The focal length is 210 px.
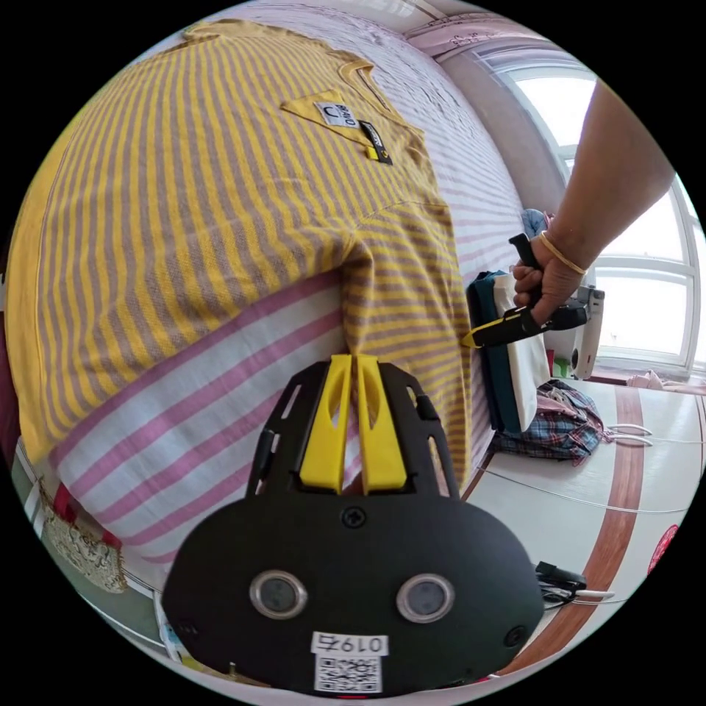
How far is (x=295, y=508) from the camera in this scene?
0.046 metres

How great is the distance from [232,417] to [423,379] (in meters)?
0.240

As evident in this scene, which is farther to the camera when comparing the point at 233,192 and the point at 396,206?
the point at 396,206

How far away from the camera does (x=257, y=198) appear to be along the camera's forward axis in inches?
5.78

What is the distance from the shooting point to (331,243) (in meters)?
0.159

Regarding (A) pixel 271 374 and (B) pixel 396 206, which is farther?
(B) pixel 396 206

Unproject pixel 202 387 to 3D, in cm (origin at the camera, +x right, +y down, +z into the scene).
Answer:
(-12.7, 2.3, 14.5)

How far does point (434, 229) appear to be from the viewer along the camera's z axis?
29.2cm

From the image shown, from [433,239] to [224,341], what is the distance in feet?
1.037

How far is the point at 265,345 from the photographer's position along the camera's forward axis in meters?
0.175

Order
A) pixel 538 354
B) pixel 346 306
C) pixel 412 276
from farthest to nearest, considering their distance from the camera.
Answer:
pixel 538 354 > pixel 412 276 > pixel 346 306

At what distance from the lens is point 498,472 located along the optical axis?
1.009 meters

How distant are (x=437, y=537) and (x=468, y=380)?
1.222 ft

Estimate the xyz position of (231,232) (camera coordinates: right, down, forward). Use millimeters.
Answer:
(-98, -102, 130)

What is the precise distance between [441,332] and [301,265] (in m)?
0.236

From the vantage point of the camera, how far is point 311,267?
16.4 cm

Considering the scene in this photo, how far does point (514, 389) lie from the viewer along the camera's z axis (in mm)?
393

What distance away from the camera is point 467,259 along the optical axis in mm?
390

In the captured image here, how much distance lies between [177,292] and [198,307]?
2.1 cm

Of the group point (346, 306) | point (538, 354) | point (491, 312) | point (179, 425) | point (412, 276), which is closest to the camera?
point (179, 425)

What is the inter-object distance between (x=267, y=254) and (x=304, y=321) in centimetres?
7.1

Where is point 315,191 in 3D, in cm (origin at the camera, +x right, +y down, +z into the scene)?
(-4.1, -18.1, 17.7)
